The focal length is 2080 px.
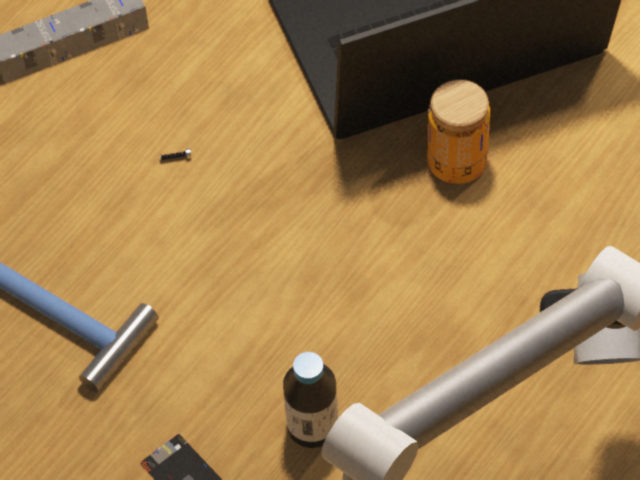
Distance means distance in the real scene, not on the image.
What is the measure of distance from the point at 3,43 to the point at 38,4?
10.8cm

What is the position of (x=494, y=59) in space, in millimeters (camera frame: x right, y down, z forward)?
(202, -209, 2402)

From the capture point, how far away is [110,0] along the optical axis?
2.509 m

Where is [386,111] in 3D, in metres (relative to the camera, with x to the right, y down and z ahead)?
(0.077, -0.150, 2.417)

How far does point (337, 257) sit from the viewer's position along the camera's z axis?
2352 mm

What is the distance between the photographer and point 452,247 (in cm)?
235.4

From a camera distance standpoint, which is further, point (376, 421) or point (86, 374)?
point (86, 374)

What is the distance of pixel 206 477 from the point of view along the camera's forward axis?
220.6 cm

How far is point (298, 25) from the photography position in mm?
2519

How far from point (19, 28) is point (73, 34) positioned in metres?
0.066

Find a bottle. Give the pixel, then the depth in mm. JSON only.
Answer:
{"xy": [310, 400], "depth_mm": 2141}

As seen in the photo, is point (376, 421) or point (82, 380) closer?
point (376, 421)

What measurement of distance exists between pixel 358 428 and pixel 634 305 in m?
0.301

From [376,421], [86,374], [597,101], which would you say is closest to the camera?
[376,421]

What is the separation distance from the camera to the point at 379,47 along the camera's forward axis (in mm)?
2272

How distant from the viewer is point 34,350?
2.298 m

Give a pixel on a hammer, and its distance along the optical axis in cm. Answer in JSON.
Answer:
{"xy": [84, 326], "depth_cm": 228.4}

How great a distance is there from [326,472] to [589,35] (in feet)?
2.044

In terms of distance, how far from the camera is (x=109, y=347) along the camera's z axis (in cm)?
226.7
